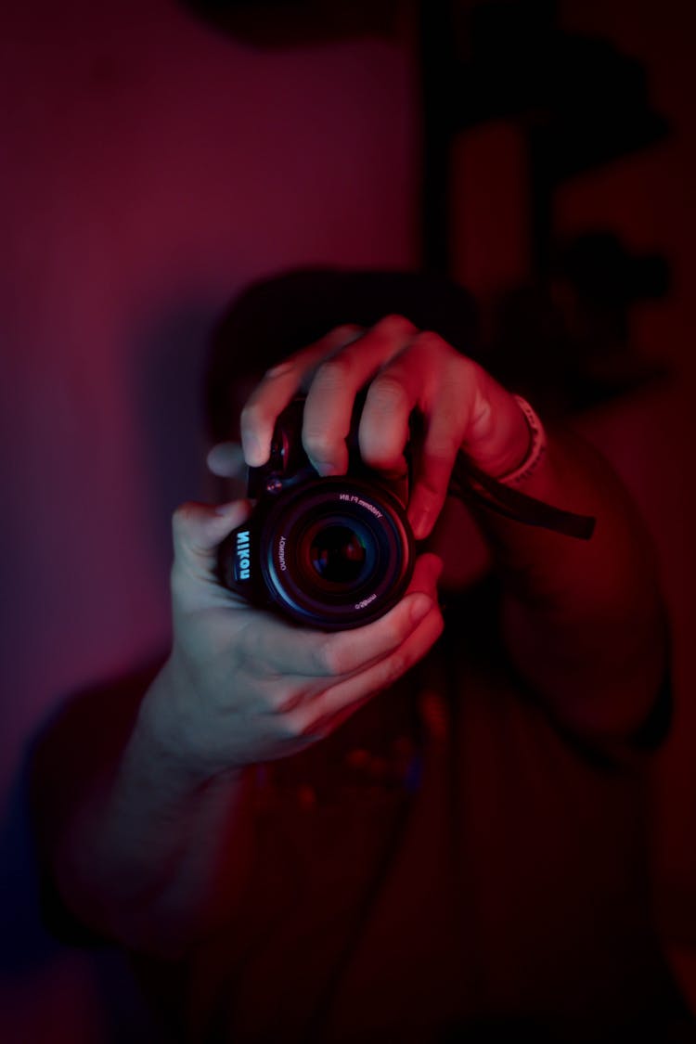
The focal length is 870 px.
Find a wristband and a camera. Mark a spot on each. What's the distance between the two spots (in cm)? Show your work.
Wristband: at (533, 448), depth ≈ 53.4 cm
Camera: at (318, 537), depth ≈ 46.1 cm
Offset across the image ≈ 14.0 cm
Depth offset = 53.4 − 46.1 = 7.3 cm
Distance = √(offset across the image² + depth offset²) = √(14.0² + 7.3²) = 15.8 cm
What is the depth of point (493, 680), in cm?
70.5
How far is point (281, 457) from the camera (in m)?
0.466
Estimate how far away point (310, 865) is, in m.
0.644
